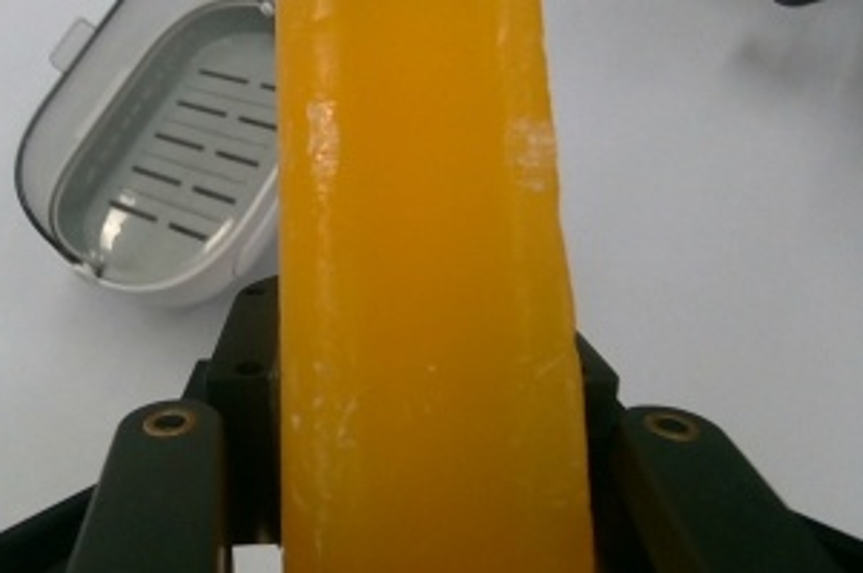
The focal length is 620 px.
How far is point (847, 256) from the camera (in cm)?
25.3
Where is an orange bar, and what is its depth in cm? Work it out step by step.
Location: (434, 491)
Endpoints: (283, 347), (572, 338)
Size in the image = √((572 − 283)² + (347 − 338)²) = 289 px
True size ≈ 3.5 cm
Distance from the camera = focal length × true size / size in the image = 620 × 3.5 / 289 = 7.5 cm
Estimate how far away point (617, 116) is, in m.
0.271
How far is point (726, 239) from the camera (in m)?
0.256
